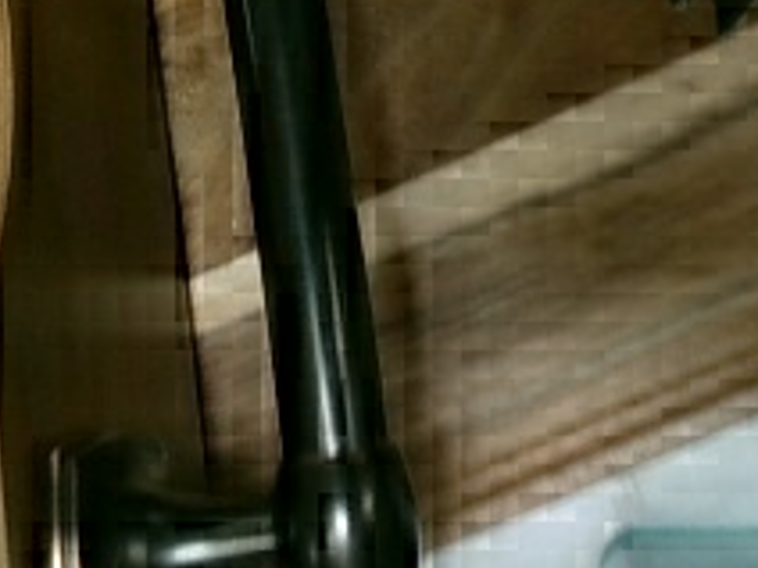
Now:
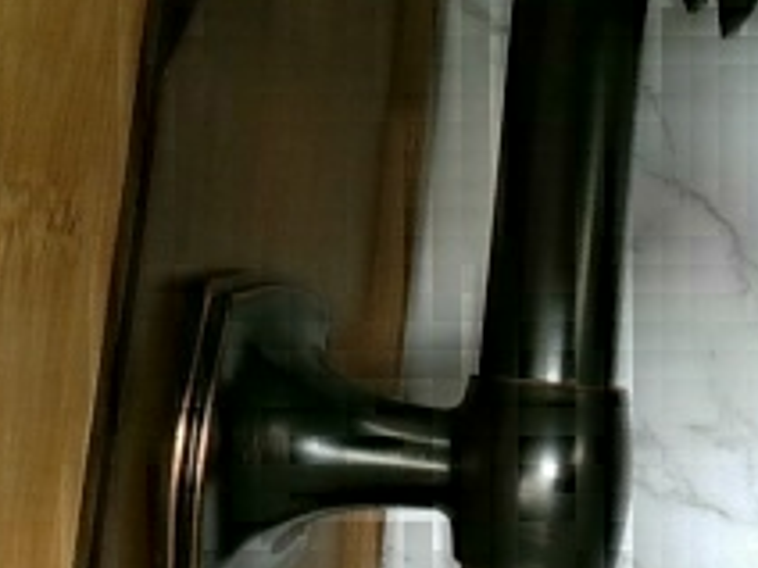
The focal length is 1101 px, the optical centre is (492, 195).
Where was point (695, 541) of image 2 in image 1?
out of view
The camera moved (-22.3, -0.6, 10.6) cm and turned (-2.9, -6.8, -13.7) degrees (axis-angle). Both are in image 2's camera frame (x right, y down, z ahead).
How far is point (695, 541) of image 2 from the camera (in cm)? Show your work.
In image 1: out of view, so can't triangulate
Depth ≈ 23.4 cm
